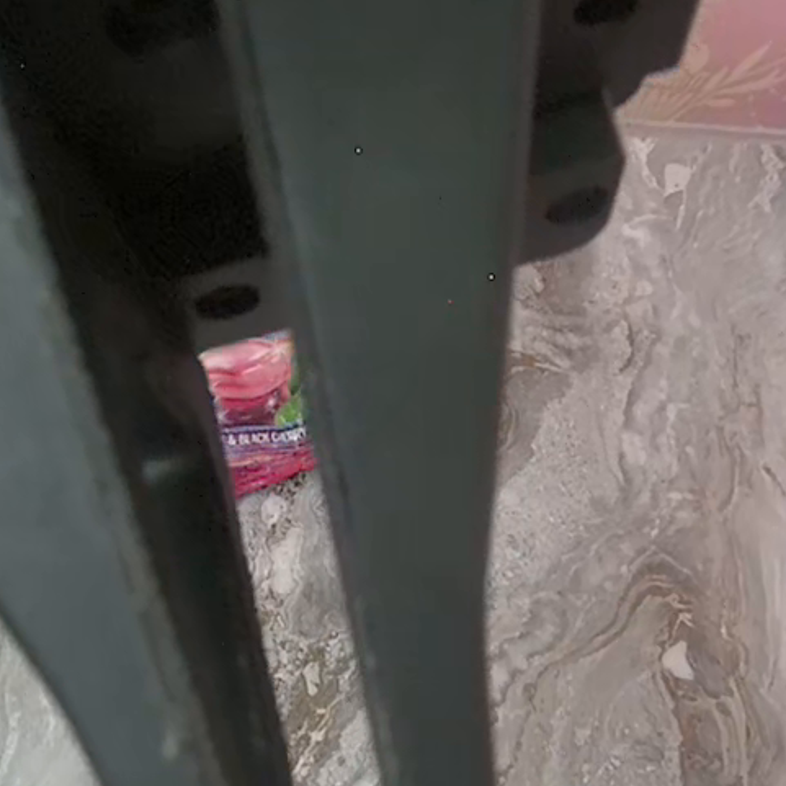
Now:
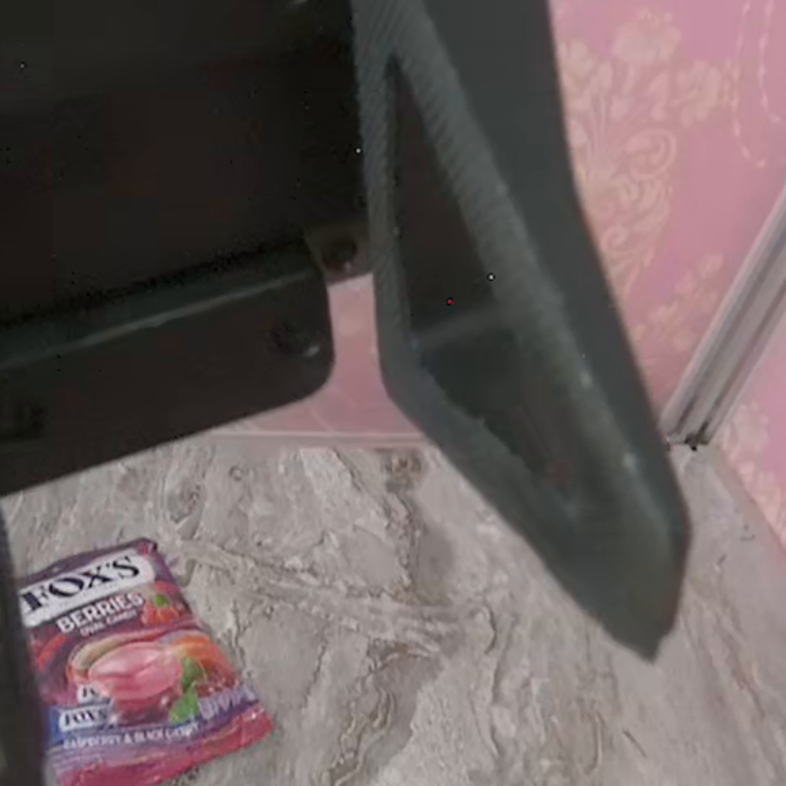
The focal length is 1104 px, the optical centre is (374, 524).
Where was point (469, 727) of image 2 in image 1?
[596, 452]
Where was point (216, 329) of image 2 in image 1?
moved
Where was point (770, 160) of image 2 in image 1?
out of view
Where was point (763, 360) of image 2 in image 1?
out of view
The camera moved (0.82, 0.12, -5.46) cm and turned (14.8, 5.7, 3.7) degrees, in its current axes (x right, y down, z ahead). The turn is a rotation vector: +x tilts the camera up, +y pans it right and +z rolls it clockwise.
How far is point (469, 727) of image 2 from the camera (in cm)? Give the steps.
In image 1: (596, 452)
Lens distortion: small, but non-square pixels can throw off triangulation
Depth by eye ~ 71.6 cm
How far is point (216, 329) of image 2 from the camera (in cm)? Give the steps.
In image 1: it moved, so can't triangulate
Depth by eye ~ 14.7 cm
